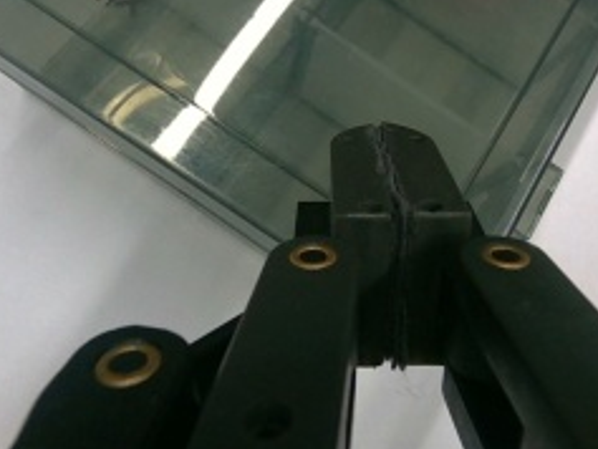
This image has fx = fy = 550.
Tell me the distance from the viewpoint to the spot at 129,220. Reply in plain English. Answer: That's 0.159 m.
Tell me the distance from the viewpoint to the spot at 432,92. Reply in plain English. Answer: That's 0.175 m.
Tell me the distance from the viewpoint to the spot at 503,316. Reply in plain English. Answer: That's 0.065 m.
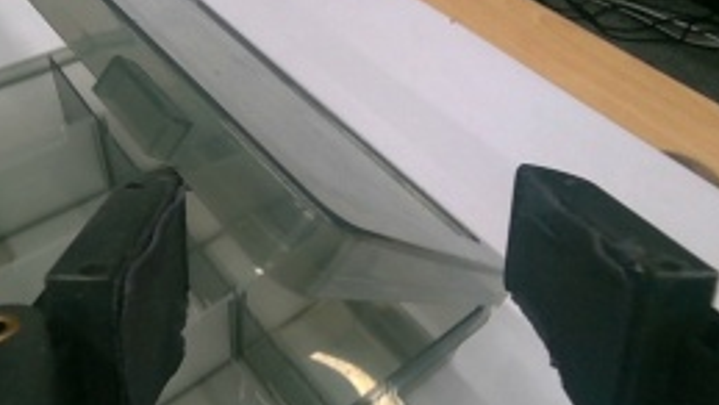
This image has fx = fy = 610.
Tell me the distance from the viewpoint to the spot at 79,359. Reply in plain English. Answer: That's 0.067 m.
Tell me the distance from the viewpoint to the spot at 359,26. Reply in plain English. Answer: That's 0.359 m.
Tell me the distance from the viewpoint to the spot at 678,98. Reply in plain English. Answer: That's 0.386 m.
